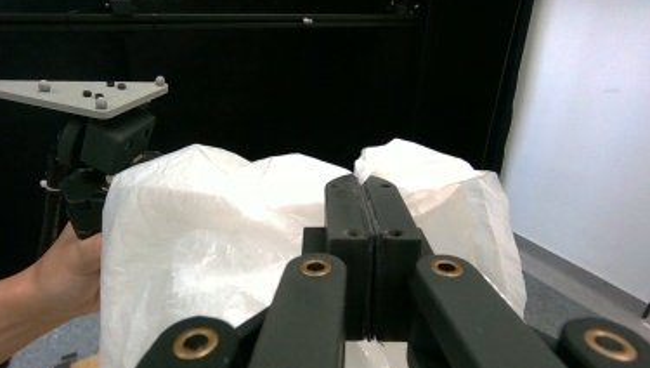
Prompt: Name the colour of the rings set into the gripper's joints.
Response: Brass or gold

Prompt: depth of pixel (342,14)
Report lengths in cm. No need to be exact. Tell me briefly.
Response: The scene depth at pixel (342,14) is 121 centimetres.

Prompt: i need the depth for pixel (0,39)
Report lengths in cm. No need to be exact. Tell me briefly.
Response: Pixel (0,39) is at a depth of 87 centimetres.

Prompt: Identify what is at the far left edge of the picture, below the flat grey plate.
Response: It is a person's hand and forearm, next to a dark device.

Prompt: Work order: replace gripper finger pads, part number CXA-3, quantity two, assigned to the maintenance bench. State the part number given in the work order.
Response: CXA-3

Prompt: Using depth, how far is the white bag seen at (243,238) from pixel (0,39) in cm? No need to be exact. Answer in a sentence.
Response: Pixel (0,39) lies at a distance from the white bag seen at (243,238) of about 109 centimetres.

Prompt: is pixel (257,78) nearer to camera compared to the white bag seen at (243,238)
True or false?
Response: false

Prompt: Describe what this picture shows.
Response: A black gripper is in front of a crinkled white plastic bag, with a person's hand holding a dark device at the left and a dark backdrop behind.

